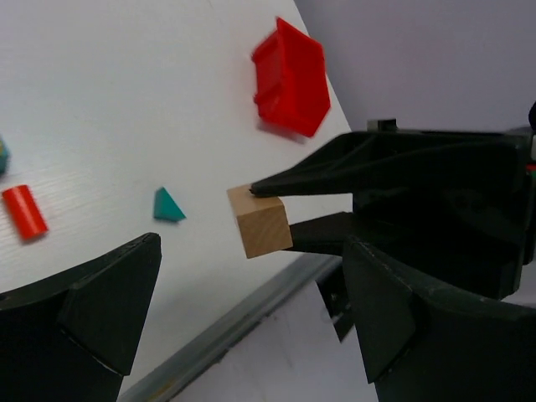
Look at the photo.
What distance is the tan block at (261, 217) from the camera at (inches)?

It's about 6.4 inches away.

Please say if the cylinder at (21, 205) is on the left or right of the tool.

Should be left.

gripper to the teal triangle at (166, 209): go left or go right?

Hmm, left.

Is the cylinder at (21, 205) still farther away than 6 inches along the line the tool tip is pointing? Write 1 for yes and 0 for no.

0

